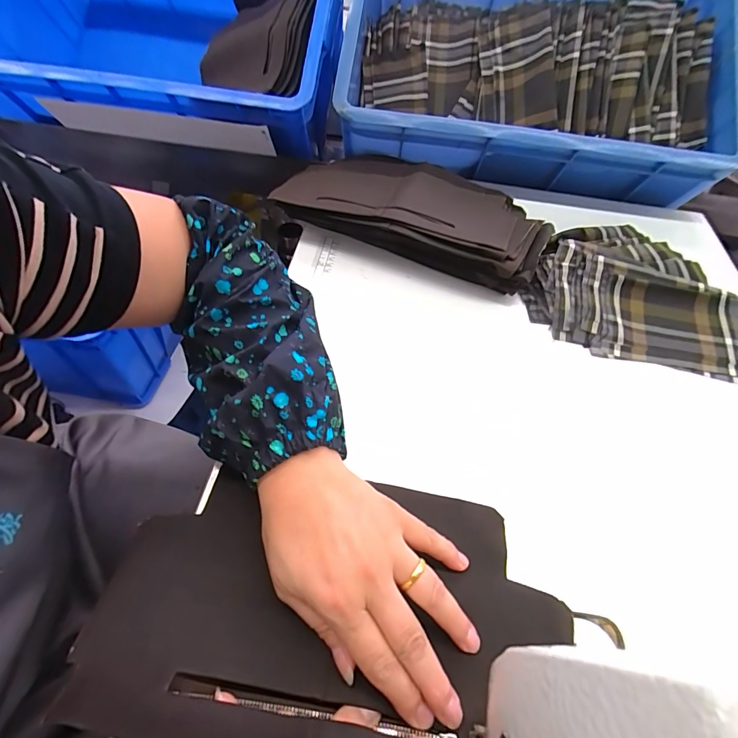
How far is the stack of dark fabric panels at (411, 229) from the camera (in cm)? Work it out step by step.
Endpoints: (295, 175), (538, 263)
Real span ≈ 31.9 cm
Span in pixels = sqrt((538 - 295)^2 + (263 - 175)^2) = 258 px
Focal length ≈ 380 px
Distance from the camera = focal length * real span / span in pixels = 380 * 31.9 / 258 = 47.0 cm
